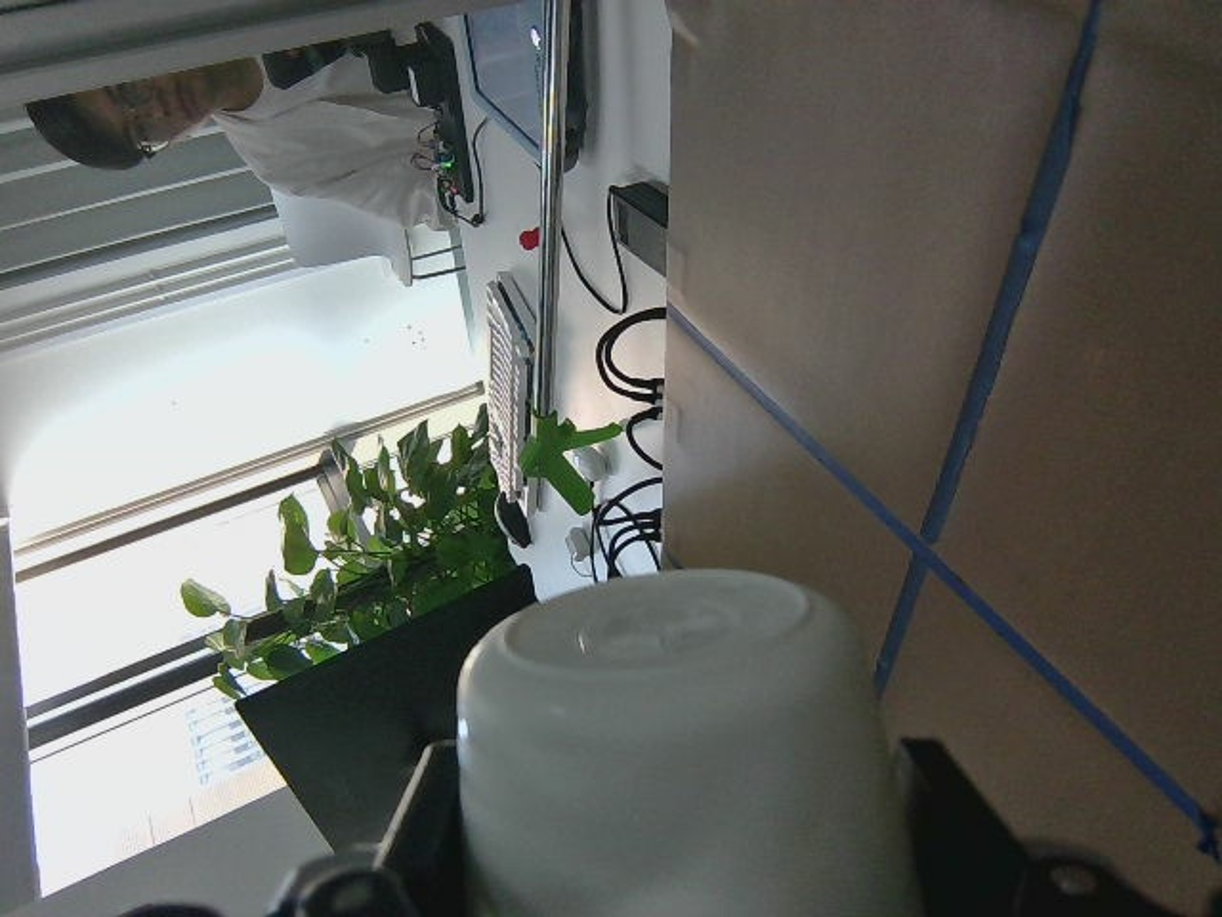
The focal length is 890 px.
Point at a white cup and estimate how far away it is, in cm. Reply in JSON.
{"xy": [673, 749], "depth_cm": 10.4}
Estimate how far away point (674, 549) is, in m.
0.719
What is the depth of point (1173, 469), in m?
0.293
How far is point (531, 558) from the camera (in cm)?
158.3
